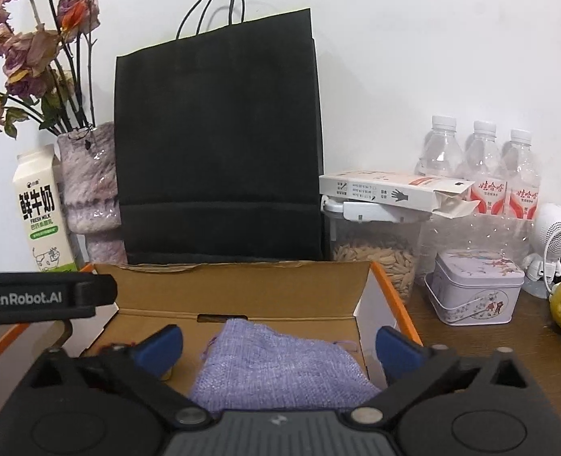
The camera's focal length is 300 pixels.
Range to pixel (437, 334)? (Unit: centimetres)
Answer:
26.9
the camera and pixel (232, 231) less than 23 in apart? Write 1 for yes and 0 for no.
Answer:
1
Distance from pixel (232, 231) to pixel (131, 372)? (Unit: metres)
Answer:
0.262
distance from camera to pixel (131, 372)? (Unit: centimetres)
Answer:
6.7
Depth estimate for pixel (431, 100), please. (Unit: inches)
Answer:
13.4
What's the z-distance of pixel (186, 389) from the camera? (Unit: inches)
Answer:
8.6
